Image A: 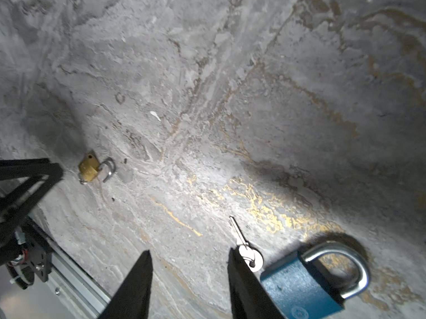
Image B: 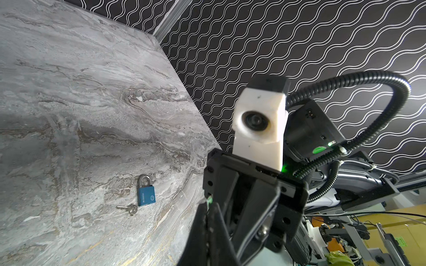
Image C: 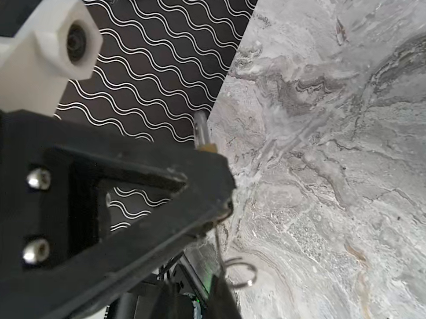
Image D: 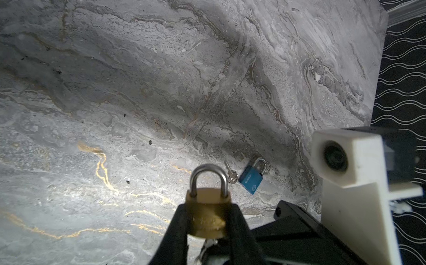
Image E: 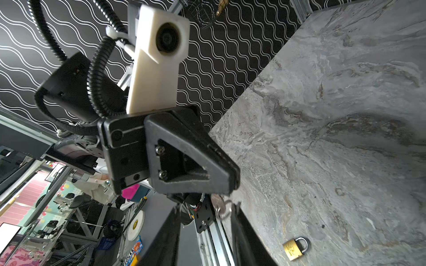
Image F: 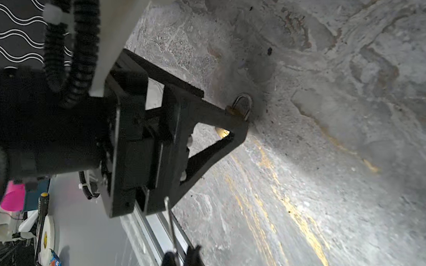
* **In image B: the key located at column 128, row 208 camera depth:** 30.7 cm
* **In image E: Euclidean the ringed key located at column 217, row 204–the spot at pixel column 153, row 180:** 36.2 cm
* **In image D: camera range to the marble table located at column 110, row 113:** 18.8 cm
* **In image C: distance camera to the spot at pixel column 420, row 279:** 26.3 cm
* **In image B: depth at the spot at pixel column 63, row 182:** 25.2 cm
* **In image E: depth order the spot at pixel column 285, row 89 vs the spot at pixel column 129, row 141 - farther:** the spot at pixel column 285, row 89
